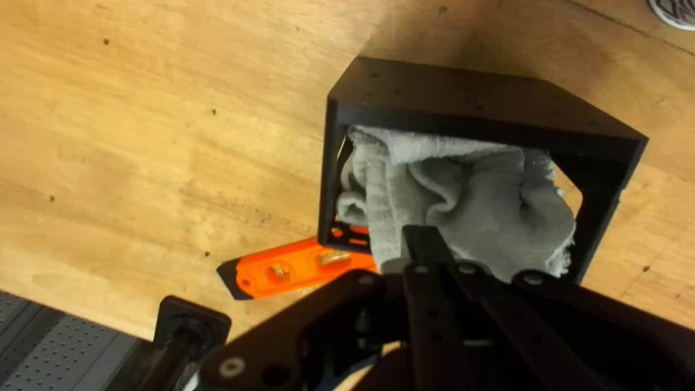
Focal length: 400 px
| nearer the camera, the black box located at [482, 98] or the spot at [41, 373] | The black box located at [482, 98] |
| depth reading for the towel located at [488, 201] | 198 millimetres |
| the spot at [635, 142] or the spot at [235, 333] nearer camera | The spot at [635, 142] |
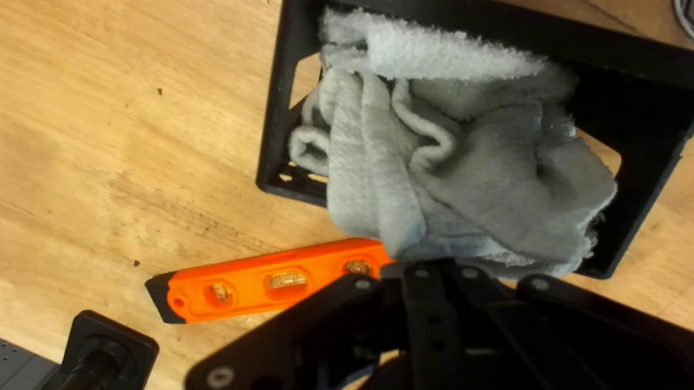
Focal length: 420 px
| depth reading for the spot at [246, 45] | 266 millimetres |
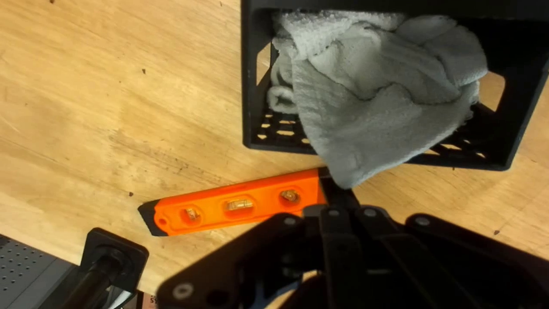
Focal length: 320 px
| depth reading for the spot at [454, 42] | 177 millimetres |
